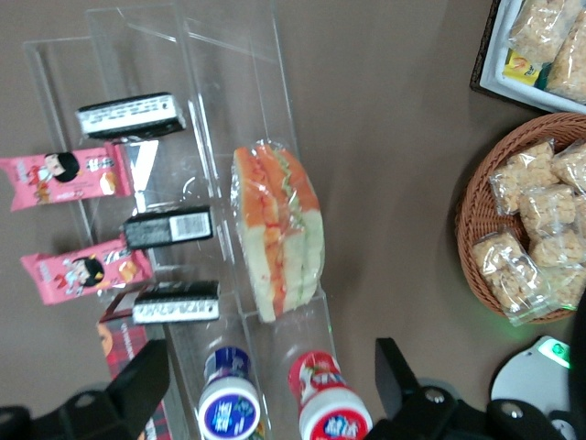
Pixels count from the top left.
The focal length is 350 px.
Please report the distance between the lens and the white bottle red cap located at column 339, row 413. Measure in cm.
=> 26.2
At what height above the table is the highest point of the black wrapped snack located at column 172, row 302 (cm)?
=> 14.4
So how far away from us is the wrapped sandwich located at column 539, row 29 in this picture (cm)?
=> 42.0
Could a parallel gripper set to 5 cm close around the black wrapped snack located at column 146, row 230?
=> Yep.
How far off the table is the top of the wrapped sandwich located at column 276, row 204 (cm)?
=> 25.2
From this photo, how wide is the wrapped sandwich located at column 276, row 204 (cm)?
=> 5.2
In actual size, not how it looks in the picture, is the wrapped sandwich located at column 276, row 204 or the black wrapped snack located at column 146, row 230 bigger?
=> wrapped sandwich
